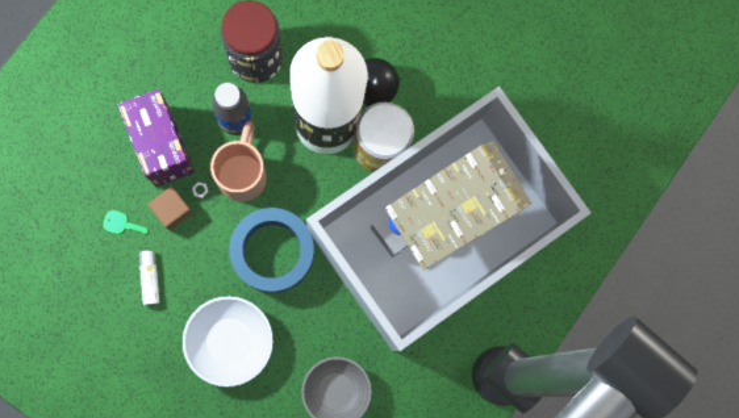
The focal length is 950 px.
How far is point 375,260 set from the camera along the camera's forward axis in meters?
1.29

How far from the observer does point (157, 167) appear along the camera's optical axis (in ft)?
3.97

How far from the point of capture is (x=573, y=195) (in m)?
1.20

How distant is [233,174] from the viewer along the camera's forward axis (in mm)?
1301

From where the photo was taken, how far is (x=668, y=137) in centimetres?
134.8

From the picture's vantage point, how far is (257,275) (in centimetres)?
123.8

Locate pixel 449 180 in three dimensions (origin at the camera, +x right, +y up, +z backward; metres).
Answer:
(0.096, 0.034, -1.141)

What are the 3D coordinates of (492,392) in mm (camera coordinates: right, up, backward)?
(163, -242, -1246)

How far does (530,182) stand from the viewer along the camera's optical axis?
131.1cm

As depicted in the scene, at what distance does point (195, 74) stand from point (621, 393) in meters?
0.79

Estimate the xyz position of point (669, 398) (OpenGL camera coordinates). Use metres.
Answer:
(0.237, -0.150, -0.742)

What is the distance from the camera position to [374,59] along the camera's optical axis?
4.208 ft

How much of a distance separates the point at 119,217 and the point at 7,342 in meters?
0.22

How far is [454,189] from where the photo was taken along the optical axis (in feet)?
3.74

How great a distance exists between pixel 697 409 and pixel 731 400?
85 millimetres
